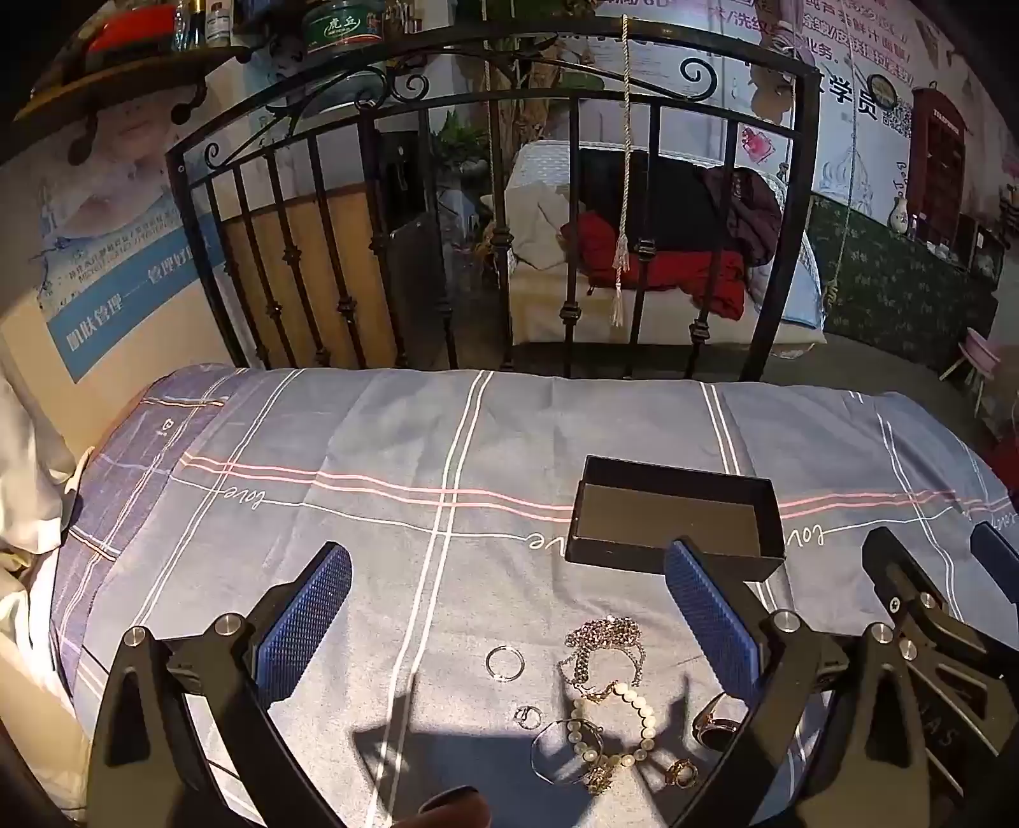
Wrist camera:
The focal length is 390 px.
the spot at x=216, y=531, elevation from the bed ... 0.0 cm.
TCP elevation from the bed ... 19.1 cm.
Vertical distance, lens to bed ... 30.6 cm.
